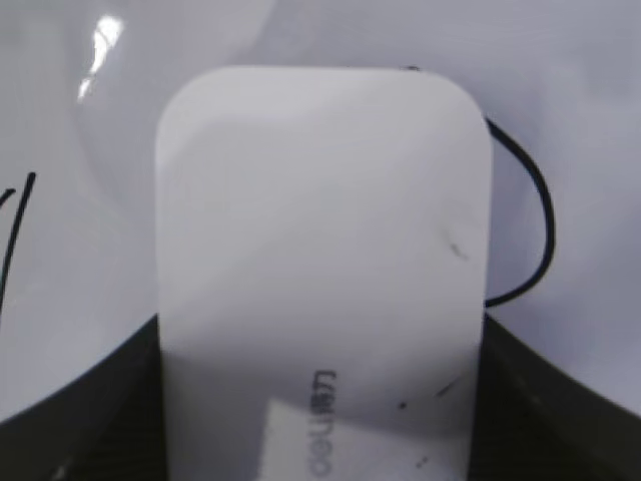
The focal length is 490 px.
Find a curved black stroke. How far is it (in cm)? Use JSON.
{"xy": [550, 225], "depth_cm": 12.3}
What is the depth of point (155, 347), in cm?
9.1
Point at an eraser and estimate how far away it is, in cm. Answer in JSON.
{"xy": [321, 250], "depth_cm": 8.8}
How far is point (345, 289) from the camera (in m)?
0.089
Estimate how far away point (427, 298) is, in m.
0.090
